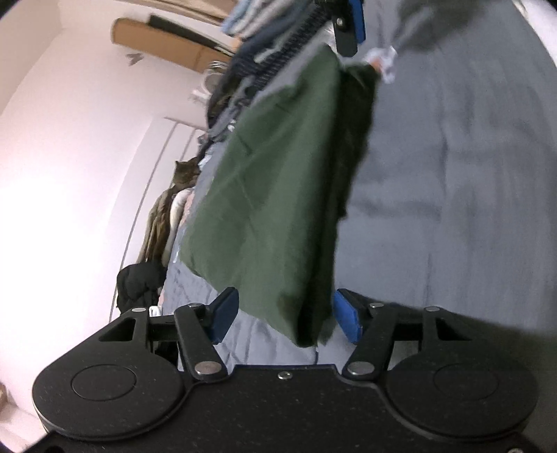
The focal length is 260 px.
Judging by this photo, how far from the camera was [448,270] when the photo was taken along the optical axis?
10.8 centimetres

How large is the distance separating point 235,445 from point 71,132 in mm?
2264

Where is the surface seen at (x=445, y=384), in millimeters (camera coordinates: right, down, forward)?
(40, 38, 47)

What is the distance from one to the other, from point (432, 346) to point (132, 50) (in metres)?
2.670

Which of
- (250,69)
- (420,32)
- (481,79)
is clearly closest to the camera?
(481,79)

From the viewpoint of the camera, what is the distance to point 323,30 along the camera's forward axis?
1.249ft

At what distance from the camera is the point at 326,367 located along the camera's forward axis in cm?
6.3

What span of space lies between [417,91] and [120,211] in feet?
6.193

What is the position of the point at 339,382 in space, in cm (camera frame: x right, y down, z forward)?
(1.4, 3.8, 5.7)

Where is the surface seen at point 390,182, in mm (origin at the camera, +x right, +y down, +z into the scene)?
(69, -32, 161)

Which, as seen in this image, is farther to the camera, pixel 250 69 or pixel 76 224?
pixel 76 224

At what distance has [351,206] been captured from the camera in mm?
187

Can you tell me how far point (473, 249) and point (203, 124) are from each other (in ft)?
7.008

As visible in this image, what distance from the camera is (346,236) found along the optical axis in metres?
0.184

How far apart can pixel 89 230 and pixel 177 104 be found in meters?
1.183

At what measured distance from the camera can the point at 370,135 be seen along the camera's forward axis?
193 mm

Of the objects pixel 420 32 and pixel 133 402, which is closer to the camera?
pixel 133 402

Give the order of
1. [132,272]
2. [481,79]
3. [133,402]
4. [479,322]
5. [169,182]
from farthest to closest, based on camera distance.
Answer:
[169,182] → [132,272] → [481,79] → [479,322] → [133,402]

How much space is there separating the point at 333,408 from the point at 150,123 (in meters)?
2.138

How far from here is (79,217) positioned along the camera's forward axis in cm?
143.6

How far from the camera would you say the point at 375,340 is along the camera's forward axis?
76mm

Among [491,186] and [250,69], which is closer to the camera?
[491,186]

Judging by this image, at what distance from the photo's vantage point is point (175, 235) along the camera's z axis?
4.658 feet
